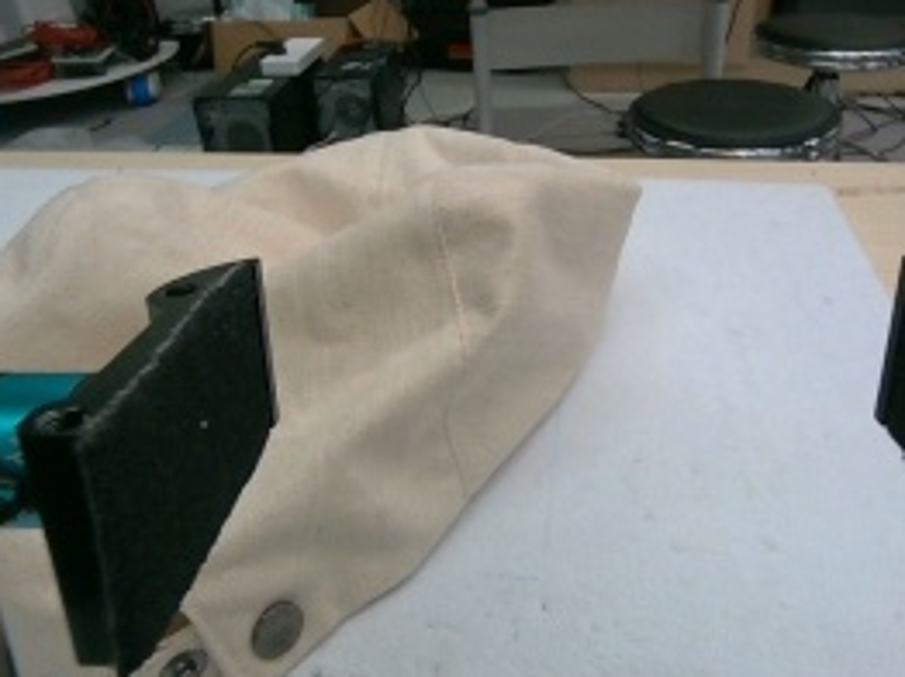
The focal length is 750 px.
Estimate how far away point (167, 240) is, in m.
0.220
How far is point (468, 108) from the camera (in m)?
2.516
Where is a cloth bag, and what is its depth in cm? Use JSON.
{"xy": [433, 236], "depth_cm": 19.7}
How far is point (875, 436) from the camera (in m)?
0.224
